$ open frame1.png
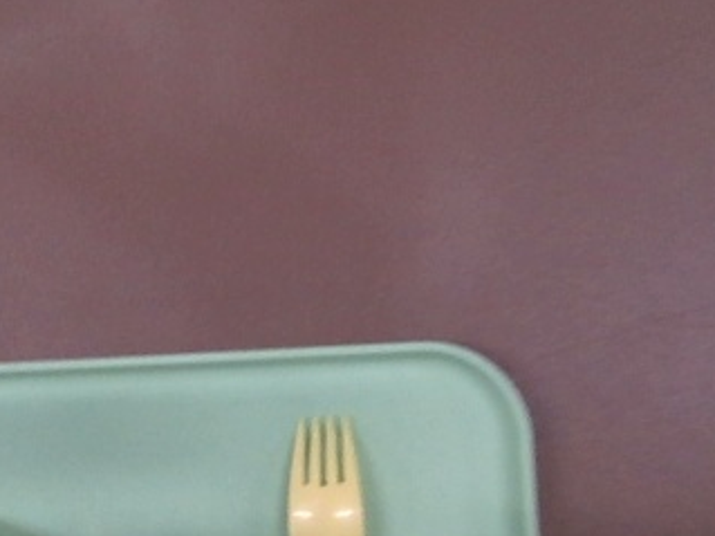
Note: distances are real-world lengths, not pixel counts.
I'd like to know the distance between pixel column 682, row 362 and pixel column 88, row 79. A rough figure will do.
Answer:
approx 242 millimeters
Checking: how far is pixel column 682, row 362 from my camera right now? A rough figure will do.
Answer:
Maybe 303 millimeters.
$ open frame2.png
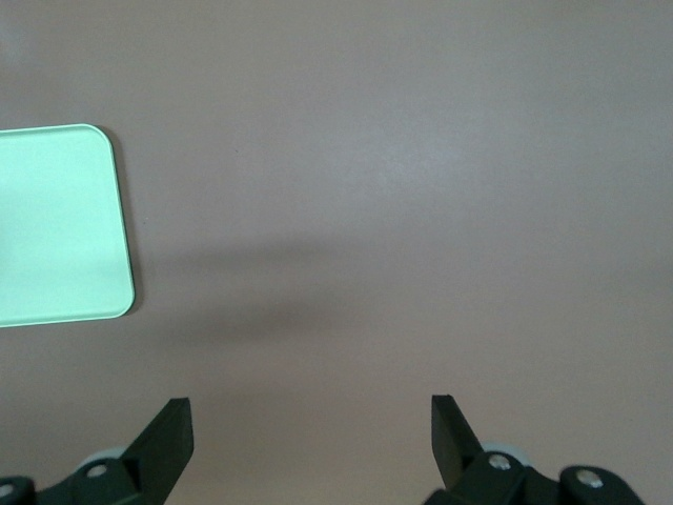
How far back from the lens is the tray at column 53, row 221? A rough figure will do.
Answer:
Depth: 557 millimeters.
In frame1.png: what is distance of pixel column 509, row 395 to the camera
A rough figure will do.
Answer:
The depth is 297 millimeters.
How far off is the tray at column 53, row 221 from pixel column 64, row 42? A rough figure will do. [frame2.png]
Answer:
I'd say 237 millimeters.
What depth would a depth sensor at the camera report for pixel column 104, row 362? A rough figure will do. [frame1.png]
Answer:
Somewhere near 316 millimeters.
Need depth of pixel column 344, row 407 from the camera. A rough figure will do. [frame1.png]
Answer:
Roughly 309 millimeters.
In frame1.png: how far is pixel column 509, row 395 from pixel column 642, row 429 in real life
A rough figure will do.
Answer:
I'd say 48 millimeters.
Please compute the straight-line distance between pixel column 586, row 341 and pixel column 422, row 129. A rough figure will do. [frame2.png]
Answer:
roughly 382 millimeters
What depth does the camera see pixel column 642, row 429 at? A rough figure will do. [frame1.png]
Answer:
I'd say 301 millimeters.
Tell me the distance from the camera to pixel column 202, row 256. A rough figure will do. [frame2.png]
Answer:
Its depth is about 566 millimeters.
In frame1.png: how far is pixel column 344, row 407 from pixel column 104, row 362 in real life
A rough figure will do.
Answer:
Close to 90 millimeters.
